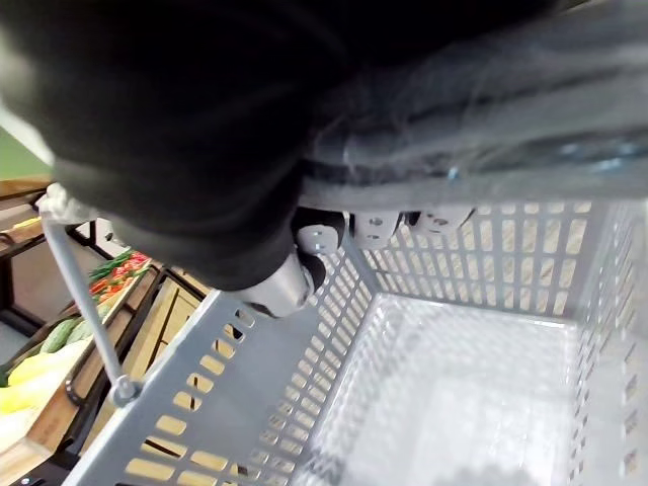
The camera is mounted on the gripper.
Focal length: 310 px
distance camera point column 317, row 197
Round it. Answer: 7 centimetres
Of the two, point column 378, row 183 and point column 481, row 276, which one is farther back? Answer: point column 481, row 276
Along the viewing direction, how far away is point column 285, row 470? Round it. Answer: 27 centimetres
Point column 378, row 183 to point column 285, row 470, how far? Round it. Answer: 29 centimetres
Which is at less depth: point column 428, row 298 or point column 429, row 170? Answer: point column 429, row 170
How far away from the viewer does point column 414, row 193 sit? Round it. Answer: 7 centimetres
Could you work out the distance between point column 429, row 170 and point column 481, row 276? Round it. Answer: 26 centimetres
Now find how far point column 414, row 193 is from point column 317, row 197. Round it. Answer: 2 centimetres
